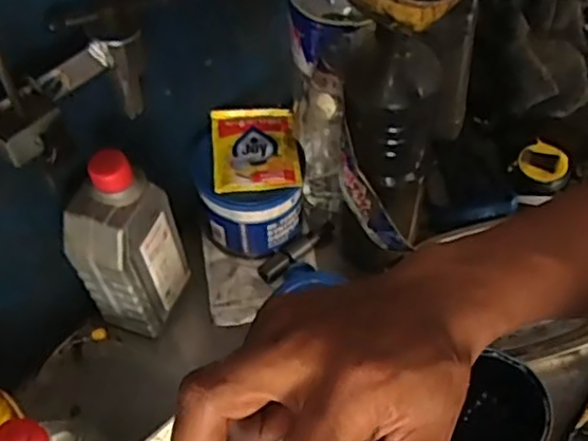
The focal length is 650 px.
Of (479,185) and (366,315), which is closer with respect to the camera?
(366,315)

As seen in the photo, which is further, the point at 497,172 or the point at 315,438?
the point at 497,172

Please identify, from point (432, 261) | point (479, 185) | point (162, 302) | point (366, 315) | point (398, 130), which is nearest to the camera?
point (366, 315)

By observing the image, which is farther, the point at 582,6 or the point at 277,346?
the point at 582,6

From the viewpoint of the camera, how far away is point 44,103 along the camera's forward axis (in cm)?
44.7

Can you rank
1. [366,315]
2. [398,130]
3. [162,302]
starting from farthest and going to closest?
1. [162,302]
2. [398,130]
3. [366,315]

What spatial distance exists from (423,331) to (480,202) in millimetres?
441

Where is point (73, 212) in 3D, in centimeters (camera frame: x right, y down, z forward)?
(-16.6, -0.3, 51.9)

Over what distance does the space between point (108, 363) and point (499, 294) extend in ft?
1.383

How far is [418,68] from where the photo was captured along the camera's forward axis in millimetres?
508

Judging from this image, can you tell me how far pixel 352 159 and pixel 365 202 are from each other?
0.037 meters

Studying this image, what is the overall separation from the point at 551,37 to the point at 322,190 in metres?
0.285

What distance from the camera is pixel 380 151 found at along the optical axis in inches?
20.58

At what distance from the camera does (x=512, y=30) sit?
70.1 centimetres

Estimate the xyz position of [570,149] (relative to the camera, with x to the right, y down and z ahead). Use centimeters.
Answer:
(29.9, -7.5, 69.7)

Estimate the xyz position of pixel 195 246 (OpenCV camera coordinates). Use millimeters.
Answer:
(-97, 29, 674)

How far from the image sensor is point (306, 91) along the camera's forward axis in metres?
0.579

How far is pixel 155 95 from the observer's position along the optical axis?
1.897 ft

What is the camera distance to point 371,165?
540 millimetres

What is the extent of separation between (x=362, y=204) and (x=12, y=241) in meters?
0.278

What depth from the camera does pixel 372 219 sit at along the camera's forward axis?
0.555 meters

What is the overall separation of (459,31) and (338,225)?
0.730ft

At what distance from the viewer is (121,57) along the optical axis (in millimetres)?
494
